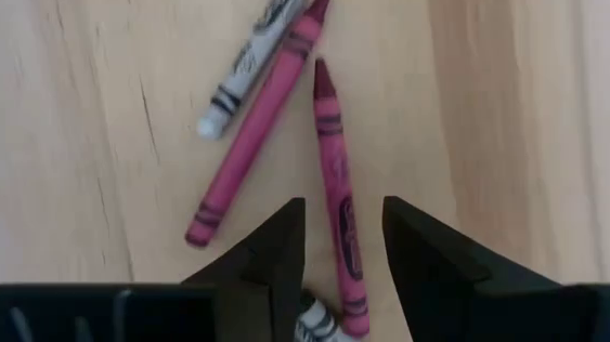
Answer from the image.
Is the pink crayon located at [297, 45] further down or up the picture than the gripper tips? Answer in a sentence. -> In the picture, the pink crayon located at [297, 45] appears further up.
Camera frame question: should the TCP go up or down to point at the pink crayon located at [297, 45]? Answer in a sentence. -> To be aimed dead at the pink crayon located at [297, 45], I should move in my camera view up.
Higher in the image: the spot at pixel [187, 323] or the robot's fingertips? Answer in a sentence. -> The robot's fingertips are higher in the image.
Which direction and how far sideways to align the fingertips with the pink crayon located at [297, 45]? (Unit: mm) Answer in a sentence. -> The arm's lateral step to align the jaws with the pink crayon located at [297, 45] is 16 millimetres left.
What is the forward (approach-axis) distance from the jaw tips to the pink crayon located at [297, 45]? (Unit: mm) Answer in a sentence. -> Looking down the gripper's axis, the fingertips are behind the pink crayon located at [297, 45] by 17 millimetres.
